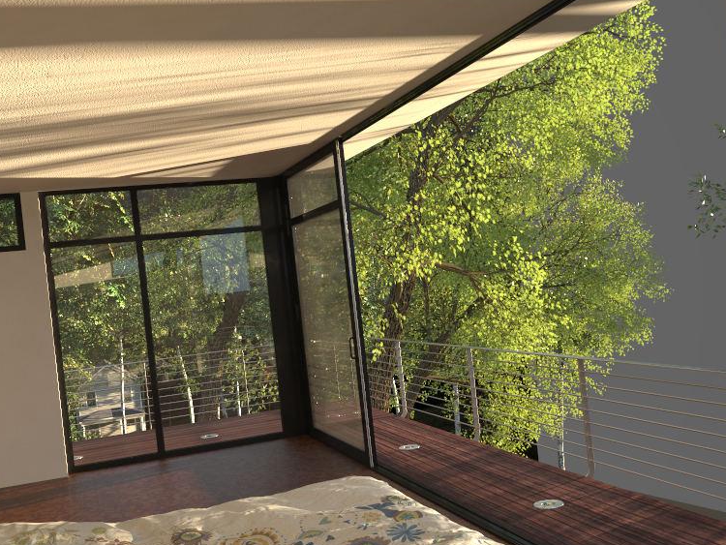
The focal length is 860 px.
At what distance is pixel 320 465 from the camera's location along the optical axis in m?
6.75

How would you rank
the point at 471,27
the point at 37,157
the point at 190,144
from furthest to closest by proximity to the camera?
the point at 190,144
the point at 37,157
the point at 471,27

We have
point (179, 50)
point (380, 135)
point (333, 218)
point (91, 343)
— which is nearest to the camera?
point (179, 50)

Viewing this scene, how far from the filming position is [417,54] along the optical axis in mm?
3933

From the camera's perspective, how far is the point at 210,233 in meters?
7.99

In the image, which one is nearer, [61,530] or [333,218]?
[61,530]

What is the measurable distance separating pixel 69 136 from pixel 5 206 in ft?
13.3

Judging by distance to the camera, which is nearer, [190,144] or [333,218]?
[190,144]

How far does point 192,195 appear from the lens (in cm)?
796

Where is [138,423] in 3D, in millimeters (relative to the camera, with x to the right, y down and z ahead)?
(-2018, 1359, 7728)

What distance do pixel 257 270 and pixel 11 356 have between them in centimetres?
228

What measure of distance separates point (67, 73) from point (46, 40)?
0.39 metres

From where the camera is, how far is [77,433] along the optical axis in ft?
24.8

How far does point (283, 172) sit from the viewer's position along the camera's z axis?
26.2ft

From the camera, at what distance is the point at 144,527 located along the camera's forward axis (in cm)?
317

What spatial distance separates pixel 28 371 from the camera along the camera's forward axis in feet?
24.1

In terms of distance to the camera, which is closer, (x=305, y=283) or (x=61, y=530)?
(x=61, y=530)

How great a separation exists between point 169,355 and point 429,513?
5.24 meters

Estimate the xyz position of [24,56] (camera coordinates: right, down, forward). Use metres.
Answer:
(-0.96, -0.61, 2.45)

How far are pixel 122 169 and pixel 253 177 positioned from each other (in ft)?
9.31

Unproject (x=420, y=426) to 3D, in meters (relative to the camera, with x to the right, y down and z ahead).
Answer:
(0.53, 1.43, 7.92)

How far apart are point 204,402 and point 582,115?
34.0ft

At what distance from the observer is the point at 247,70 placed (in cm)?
335
